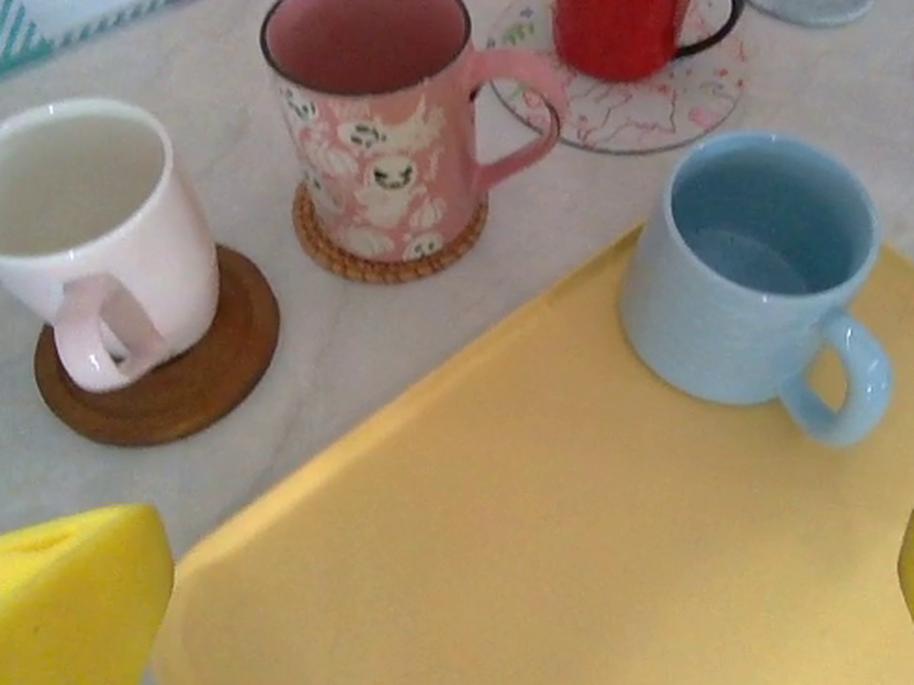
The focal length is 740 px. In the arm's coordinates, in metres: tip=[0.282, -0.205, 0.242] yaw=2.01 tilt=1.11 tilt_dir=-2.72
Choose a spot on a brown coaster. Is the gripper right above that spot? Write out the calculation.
Brown coaster: pixel (183, 374)
Where the gripper would land: below the picture
Offset right in the picture ≈ -0.153 m
Offset up in the picture ≈ 0.138 m
Picture right, in the arm's axes = (cos(yaw), sin(yaw)) = (cos(2.01), sin(2.01)) = (-0.425, 0.905)
Picture up, in the arm's axes = (-sin(yaw), cos(yaw)) = (-0.905, -0.425)
Move = offset right × picture right + offset up × picture up = -0.153 × (-0.425, 0.905) + 0.138 × (-0.905, -0.425) = (-0.060, -0.197) m
Target = tip + move = (0.282, -0.205) + (-0.060, -0.197) = (0.222, -0.402) m
Length of the move = √((-0.060)² + (-0.197)²) = 0.206 m
Lined up (within 0.02 m)? 0.206 ≥ 0.02, so no
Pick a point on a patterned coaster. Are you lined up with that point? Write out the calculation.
Patterned coaster: pixel (650, 105)
Where the gripper would land: below the picture
Offset right in the picture ≈ 0.083 m
Offset up in the picture ≈ 0.332 m
Picture right, in the arm's axes = (cos(yaw), sin(yaw)) = (cos(2.01), sin(2.01)) = (-0.425, 0.905)
Picture up, in the arm's axes = (-sin(yaw), cos(yaw)) = (-0.905, -0.425)
Move = offset right × picture right + offset up × picture up = 0.083 × (-0.425, 0.905) + 0.332 × (-0.905, -0.425) = (-0.336, -0.066) m
Target = tip + move = (0.282, -0.205) + (-0.336, -0.066) = (-0.054, -0.271) m
Length of the move = √((-0.336)² + (-0.066)²) = 0.342 m
Lined up (within 0.02 m)? 0.342 ≥ 0.02, so no
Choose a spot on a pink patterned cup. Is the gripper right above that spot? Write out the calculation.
Pink patterned cup: pixel (381, 114)
Where the gripper would land: below the picture
Offset right in the picture ≈ -0.055 m
Offset up in the picture ≈ 0.196 m
Picture right, in the arm's axes = (cos(yaw), sin(yaw)) = (cos(2.01), sin(2.01)) = (-0.425, 0.905)
Picture up, in the arm's axes = (-sin(yaw), cos(yaw)) = (-0.905, -0.425)
Move = offset right × picture right + offset up × picture up = -0.055 × (-0.425, 0.905) + 0.196 × (-0.905, -0.425) = (-0.154, -0.133) m
Target = tip + move = (0.282, -0.205) + (-0.154, -0.133) = (0.128, -0.338) m
Length of the move = √((-0.154)² + (-0.133)²) = 0.203 m
Lined up (within 0.02 m)? 0.203 ≥ 0.02, so no
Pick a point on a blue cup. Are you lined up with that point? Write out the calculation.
Blue cup: pixel (756, 269)
Where the gripper would land: below the picture
Offset right in the picture ≈ 0.125 m
Offset up in the picture ≈ 0.202 m
Picture right, in the arm's axes = (cos(yaw), sin(yaw)) = (cos(2.01), sin(2.01)) = (-0.425, 0.905)
Picture up, in the arm's axes = (-sin(yaw), cos(yaw)) = (-0.905, -0.425)
Move = offset right × picture right + offset up × picture up = 0.125 × (-0.425, 0.905) + 0.202 × (-0.905, -0.425) = (-0.236, 0.027) m
Target = tip + move = (0.282, -0.205) + (-0.236, 0.027) = (0.046, -0.178) m
Length of the move = √((-0.236)² + 0.027²) = 0.238 m
Lined up (within 0.02 m)? 0.238 ≥ 0.02, so no
